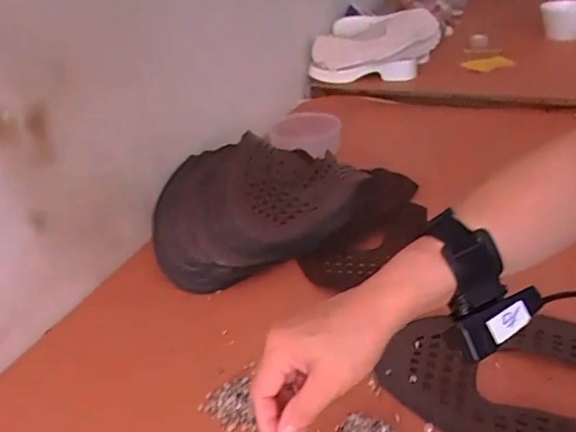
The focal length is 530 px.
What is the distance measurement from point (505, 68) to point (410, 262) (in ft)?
3.74

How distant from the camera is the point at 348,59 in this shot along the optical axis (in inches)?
39.94

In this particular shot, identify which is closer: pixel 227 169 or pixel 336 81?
pixel 227 169

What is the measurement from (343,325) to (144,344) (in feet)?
1.06

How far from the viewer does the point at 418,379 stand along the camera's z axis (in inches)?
20.82

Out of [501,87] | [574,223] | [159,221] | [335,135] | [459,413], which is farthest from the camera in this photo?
[501,87]

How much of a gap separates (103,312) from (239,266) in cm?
16.9

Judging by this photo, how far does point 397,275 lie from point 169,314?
348 mm

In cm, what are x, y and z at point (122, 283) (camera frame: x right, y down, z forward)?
(-21.0, 8.5, 67.2)

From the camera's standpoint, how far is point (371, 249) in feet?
2.31

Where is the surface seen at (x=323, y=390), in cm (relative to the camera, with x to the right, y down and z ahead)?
(2.4, 11.5, 34.8)

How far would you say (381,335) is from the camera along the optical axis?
1.152ft

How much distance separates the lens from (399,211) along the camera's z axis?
2.515 ft

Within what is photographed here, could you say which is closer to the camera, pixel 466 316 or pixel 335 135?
pixel 466 316

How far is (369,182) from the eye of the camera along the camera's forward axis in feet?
2.46

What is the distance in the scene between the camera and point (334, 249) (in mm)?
718

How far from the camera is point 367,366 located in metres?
0.35

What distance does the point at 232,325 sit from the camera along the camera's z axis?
610 millimetres

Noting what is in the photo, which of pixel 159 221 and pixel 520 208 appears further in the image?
pixel 159 221

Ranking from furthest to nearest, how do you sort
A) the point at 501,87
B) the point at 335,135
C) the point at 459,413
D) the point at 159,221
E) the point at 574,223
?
the point at 501,87 > the point at 335,135 > the point at 159,221 > the point at 459,413 > the point at 574,223

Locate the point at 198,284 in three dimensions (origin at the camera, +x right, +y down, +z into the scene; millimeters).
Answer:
(-114, 87, 670)

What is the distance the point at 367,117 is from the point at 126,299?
54.8 cm

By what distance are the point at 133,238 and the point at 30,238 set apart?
125 millimetres
